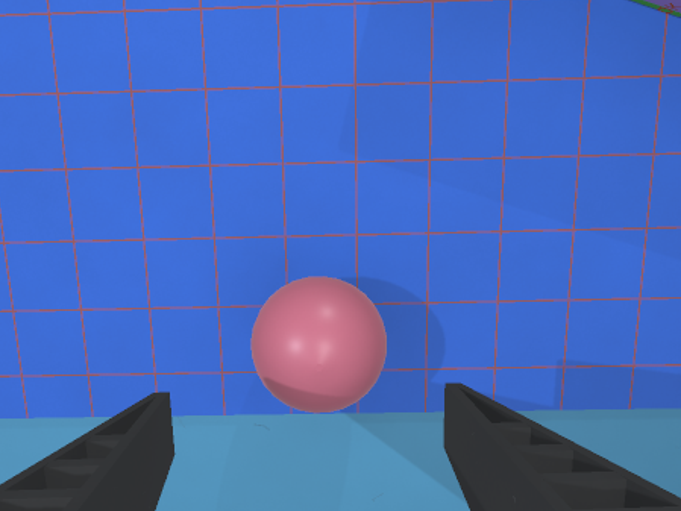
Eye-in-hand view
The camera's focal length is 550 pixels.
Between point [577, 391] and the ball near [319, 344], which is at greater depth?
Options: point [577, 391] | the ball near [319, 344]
point [577, 391]
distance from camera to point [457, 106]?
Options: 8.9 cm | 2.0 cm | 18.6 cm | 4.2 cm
18.6 cm
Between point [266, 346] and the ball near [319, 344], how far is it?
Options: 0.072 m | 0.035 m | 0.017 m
0.017 m
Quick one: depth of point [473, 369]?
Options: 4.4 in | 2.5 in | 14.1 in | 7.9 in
7.9 in
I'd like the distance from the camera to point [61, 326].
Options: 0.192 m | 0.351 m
0.192 m
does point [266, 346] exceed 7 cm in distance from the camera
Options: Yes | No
Yes
